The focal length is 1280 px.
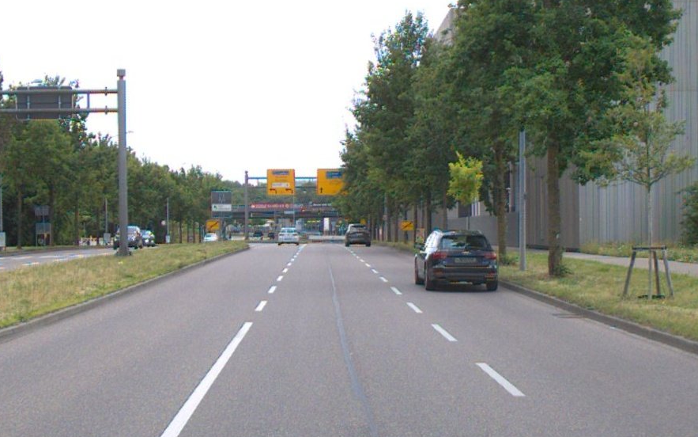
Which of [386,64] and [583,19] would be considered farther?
[386,64]

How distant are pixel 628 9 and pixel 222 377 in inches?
956

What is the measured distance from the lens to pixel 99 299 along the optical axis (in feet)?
78.2

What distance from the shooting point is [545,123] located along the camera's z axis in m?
31.9

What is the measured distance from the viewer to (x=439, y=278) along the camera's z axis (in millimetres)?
30617

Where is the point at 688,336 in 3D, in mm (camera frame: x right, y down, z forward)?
(4581, 1508, 17231)

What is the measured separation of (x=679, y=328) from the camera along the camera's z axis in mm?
17898

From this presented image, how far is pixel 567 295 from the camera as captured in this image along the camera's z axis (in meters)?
26.0

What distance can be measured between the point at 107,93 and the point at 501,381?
39.2m

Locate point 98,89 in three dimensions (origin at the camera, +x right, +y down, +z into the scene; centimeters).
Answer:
(-980, -484, 4998)

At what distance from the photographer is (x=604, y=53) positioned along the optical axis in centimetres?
3274

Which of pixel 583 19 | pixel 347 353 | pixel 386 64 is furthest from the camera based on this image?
pixel 386 64

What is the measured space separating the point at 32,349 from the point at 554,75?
1942cm

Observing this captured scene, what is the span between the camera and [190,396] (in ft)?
37.6

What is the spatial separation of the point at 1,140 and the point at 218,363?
207 feet

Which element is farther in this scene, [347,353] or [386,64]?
[386,64]

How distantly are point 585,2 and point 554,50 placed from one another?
7.62ft

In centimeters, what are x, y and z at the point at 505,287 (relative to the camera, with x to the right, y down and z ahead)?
(388, 163, 3155)

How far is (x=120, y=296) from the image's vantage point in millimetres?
26492

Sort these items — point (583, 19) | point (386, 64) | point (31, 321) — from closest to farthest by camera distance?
point (31, 321) < point (583, 19) < point (386, 64)

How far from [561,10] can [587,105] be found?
2.76 metres

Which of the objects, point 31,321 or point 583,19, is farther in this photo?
point 583,19

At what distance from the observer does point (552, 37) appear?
110 feet
